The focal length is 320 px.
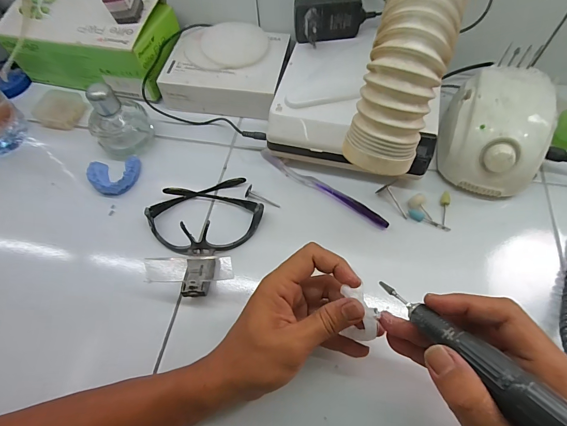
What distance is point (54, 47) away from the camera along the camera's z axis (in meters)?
0.468

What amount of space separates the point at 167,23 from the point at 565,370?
582 millimetres

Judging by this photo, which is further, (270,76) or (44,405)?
(270,76)

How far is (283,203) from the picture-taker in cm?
39.2

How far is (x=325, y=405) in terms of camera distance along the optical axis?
27.8 cm

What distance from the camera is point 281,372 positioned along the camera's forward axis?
0.752 feet

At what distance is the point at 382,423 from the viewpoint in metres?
0.273

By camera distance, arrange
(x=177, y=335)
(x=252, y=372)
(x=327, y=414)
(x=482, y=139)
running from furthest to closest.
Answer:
(x=482, y=139), (x=177, y=335), (x=327, y=414), (x=252, y=372)

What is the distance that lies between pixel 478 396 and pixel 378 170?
172mm

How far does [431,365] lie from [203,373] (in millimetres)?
169

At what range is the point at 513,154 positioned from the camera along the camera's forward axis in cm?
33.4

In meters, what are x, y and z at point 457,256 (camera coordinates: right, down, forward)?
(0.197, 0.050, 0.353)

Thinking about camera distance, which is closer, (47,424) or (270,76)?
(47,424)

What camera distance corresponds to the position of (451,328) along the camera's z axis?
205 millimetres

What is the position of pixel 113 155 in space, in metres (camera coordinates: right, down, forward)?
(-0.231, -0.076, 0.446)

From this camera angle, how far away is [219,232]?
1.207ft

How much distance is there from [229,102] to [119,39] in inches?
6.19

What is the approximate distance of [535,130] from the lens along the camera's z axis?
0.342m

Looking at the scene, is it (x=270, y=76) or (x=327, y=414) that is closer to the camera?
(x=327, y=414)

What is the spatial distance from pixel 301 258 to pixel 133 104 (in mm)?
337

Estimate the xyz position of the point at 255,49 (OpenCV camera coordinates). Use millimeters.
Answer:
(-40, -231, 478)

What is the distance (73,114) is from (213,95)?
0.211 meters

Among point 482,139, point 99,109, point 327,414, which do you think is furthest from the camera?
point 99,109
